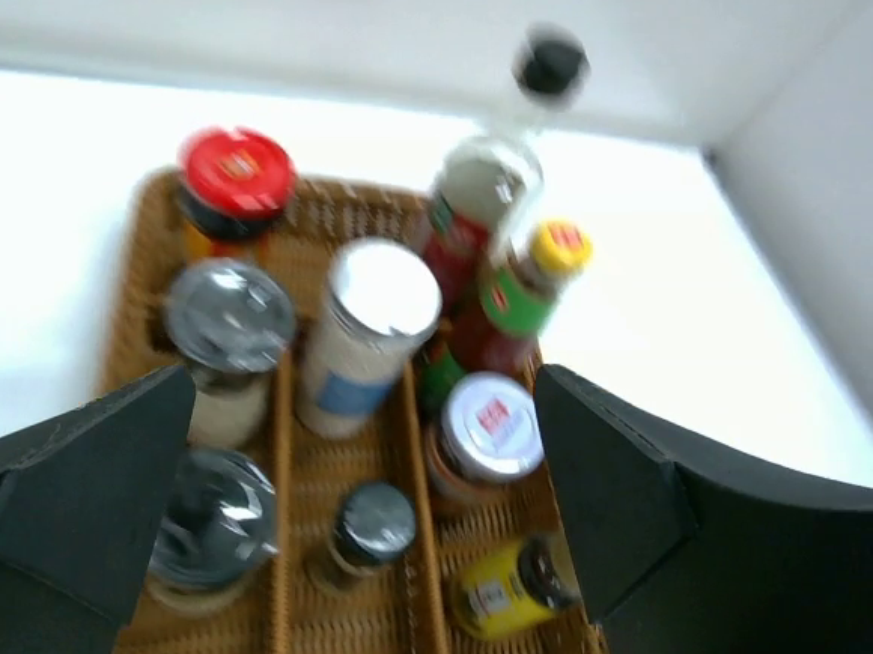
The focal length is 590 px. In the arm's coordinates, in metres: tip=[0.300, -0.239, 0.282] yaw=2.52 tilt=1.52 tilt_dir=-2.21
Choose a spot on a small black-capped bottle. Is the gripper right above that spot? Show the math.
Small black-capped bottle: at (369, 523)
Spot straight below the gripper: (268, 537)
Error right in the image ≈ 0.047 m
Error up in the image ≈ 0.010 m
Image right, in the arm's axes = (cos(yaw), sin(yaw)) = (cos(2.52), sin(2.52)) = (-0.813, 0.582)
Image up, in the arm's axes = (-sin(yaw), cos(yaw)) = (-0.582, -0.813)
Move = error right × image right + error up × image up = 0.047 × (-0.813, 0.582) + 0.010 × (-0.582, -0.813) = (-0.044, 0.019) m
Goal = tip + move = (0.300, -0.239) + (-0.044, 0.019) = (0.256, -0.220) m
Distance to move = √((-0.044)² + 0.019²) = 0.048 m
Lined up (within 0.02 m)? 0.048 ≥ 0.02, so no
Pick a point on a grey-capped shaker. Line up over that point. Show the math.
Grey-capped shaker: at (211, 516)
Spot straight below the gripper: (268, 537)
Error right in the image ≈ -0.027 m
Error up in the image ≈ 0.005 m
Image right, in the arm's axes = (cos(yaw), sin(yaw)) = (cos(2.52), sin(2.52)) = (-0.813, 0.582)
Image up, in the arm's axes = (-sin(yaw), cos(yaw)) = (-0.582, -0.813)
Move = error right × image right + error up × image up = -0.027 × (-0.813, 0.582) + 0.005 × (-0.582, -0.813) = (0.019, -0.020) m
Goal = tip + move = (0.300, -0.239) + (0.019, -0.020) = (0.319, -0.259) m
Distance to move = √(0.019² + (-0.020)²) = 0.028 m
Lined up to begin with (within 0.02 m)? 0.028 ≥ 0.02, so no
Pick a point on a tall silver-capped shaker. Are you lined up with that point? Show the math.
Tall silver-capped shaker: at (369, 320)
Spot straight below the gripper: (268, 537)
Error right in the image ≈ 0.033 m
Error up in the image ≈ 0.097 m
Image right, in the arm's axes = (cos(yaw), sin(yaw)) = (cos(2.52), sin(2.52)) = (-0.813, 0.582)
Image up, in the arm's axes = (-sin(yaw), cos(yaw)) = (-0.582, -0.813)
Move = error right × image right + error up × image up = 0.033 × (-0.813, 0.582) + 0.097 × (-0.582, -0.813) = (-0.083, -0.060) m
Goal = tip + move = (0.300, -0.239) + (-0.083, -0.060) = (0.217, -0.299) m
Distance to move = √((-0.083)² + (-0.060)²) = 0.102 m
Lined up (within 0.02 m)? 0.102 ≥ 0.02, so no
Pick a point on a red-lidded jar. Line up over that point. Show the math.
Red-lidded jar: at (234, 170)
Spot straight below the gripper: (268, 537)
Error right in the image ≈ -0.048 m
Error up in the image ≈ 0.196 m
Image right, in the arm's axes = (cos(yaw), sin(yaw)) = (cos(2.52), sin(2.52)) = (-0.813, 0.582)
Image up, in the arm's axes = (-sin(yaw), cos(yaw)) = (-0.582, -0.813)
Move = error right × image right + error up × image up = -0.048 × (-0.813, 0.582) + 0.196 × (-0.582, -0.813) = (-0.075, -0.187) m
Goal = tip + move = (0.300, -0.239) + (-0.075, -0.187) = (0.225, -0.426) m
Distance to move = √((-0.075)² + (-0.187)²) = 0.201 m
Lined up to begin with (within 0.02 m)? 0.201 ≥ 0.02, so no
